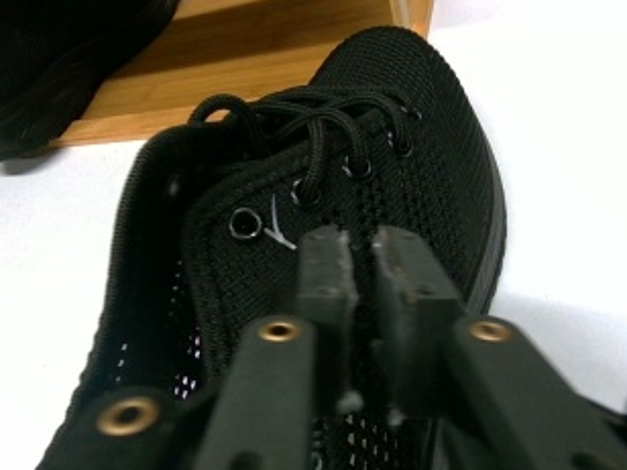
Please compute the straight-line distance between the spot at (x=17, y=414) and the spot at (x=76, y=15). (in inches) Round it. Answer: roughly 12 inches
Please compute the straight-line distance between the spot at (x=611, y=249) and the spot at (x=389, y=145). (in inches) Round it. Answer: roughly 4 inches
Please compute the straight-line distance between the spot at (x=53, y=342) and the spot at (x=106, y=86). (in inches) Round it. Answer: roughly 10 inches
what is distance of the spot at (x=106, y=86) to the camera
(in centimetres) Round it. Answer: roughly 39 centimetres
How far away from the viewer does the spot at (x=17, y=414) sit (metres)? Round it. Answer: roughly 0.22 metres
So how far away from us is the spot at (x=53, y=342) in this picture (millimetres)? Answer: roughly 237 millimetres
